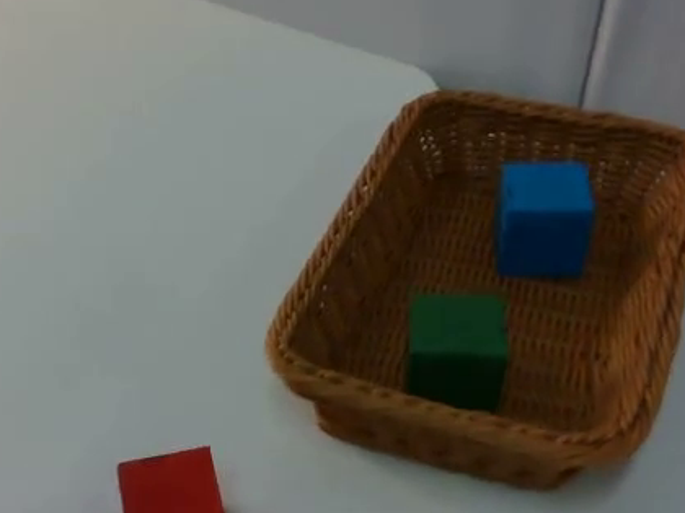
object width the basket: 196 millimetres
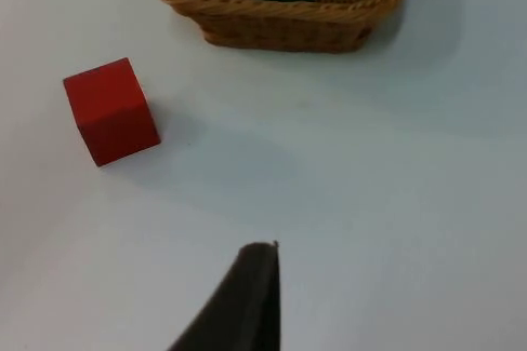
object width the red cube: 49 millimetres
